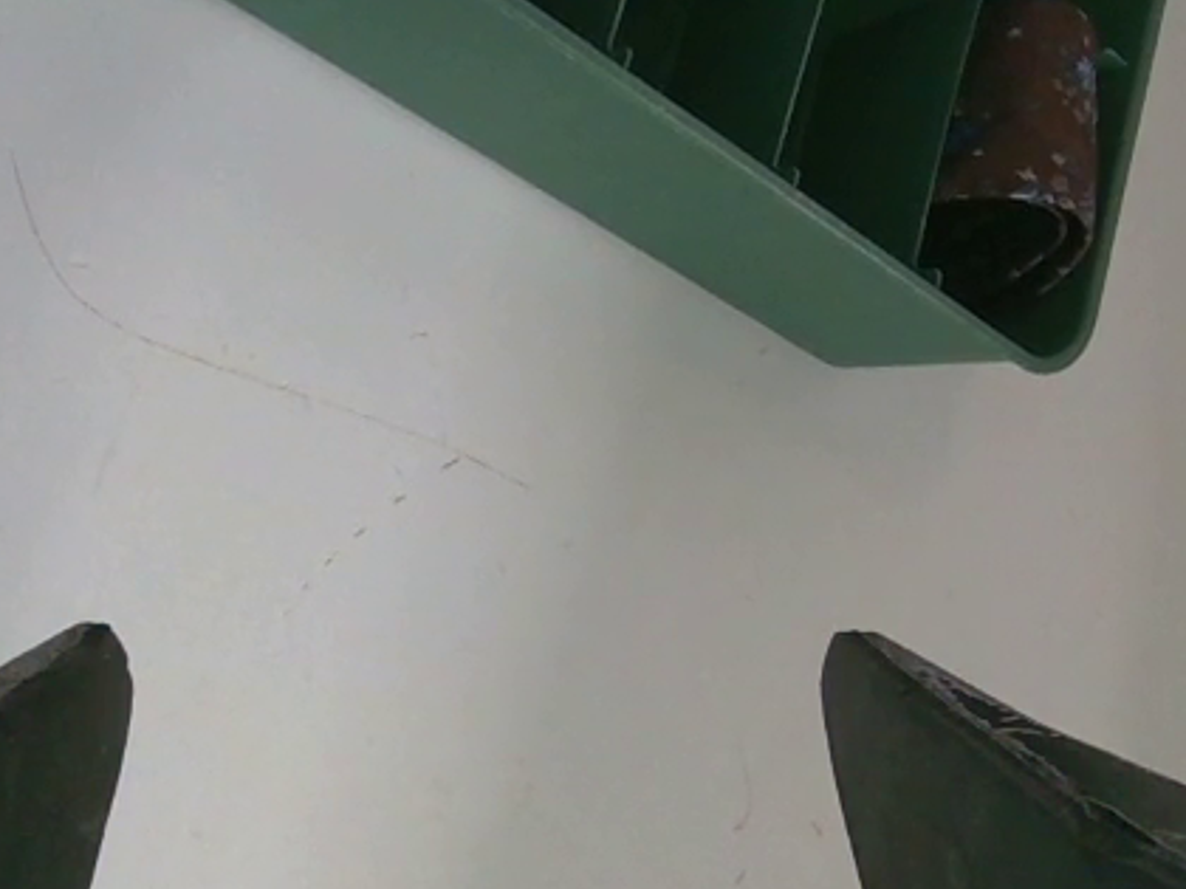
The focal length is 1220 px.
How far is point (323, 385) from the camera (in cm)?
33.1
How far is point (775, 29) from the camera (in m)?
0.343
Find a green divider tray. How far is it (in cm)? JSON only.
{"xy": [662, 4], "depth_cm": 38.8}
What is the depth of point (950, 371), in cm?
46.4
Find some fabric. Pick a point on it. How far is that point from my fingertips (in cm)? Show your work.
Where the fingertips would meet: at (462, 653), depth ≈ 14.9 cm
Fabric: at (1009, 224), depth ≈ 37.8 cm
Ahead = object depth − fingertip depth = 37.8 − 14.9 = 22.9 cm
Right of the fingertips ≈ 16.7 cm
Down from the fingertips ≈ -10.6 cm
Total distance = √(ahead² + right² + down²) = √(22.9² + 16.7² + (-10.6)²) = 30.3 cm
